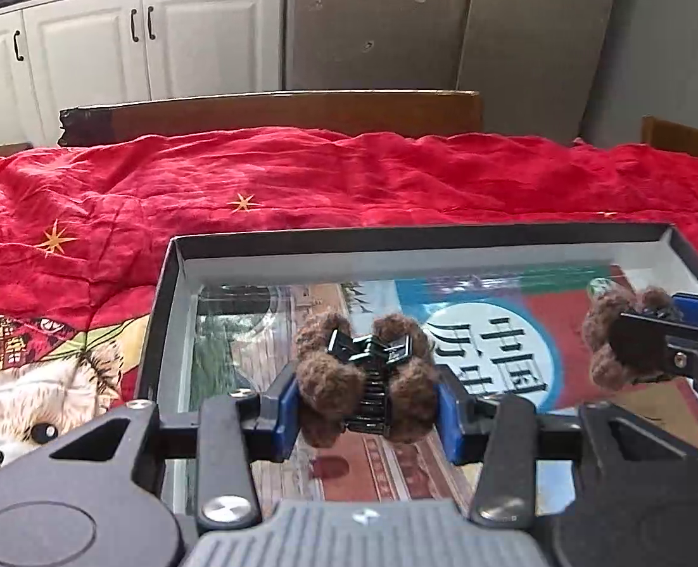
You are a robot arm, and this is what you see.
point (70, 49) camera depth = 123.1 cm
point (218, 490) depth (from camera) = 6.8 cm
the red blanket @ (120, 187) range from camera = 32.0 cm
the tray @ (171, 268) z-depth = 22.1 cm
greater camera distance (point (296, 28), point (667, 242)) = Point (296, 28)
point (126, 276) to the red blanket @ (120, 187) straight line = 10.0 cm
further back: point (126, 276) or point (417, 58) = Point (417, 58)
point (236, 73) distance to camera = 141.8 cm
